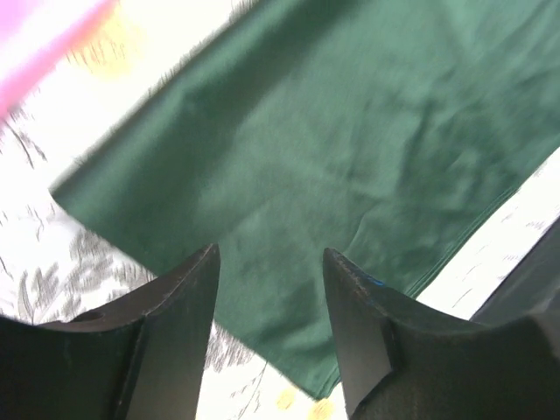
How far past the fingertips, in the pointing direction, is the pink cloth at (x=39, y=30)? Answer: Estimated 6.8 cm.
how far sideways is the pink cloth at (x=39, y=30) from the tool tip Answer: About 9.7 cm to the left.
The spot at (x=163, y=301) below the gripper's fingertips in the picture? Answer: Yes.
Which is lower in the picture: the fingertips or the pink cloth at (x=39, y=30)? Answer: In the picture, the fingertips appear lower than the pink cloth at (x=39, y=30).
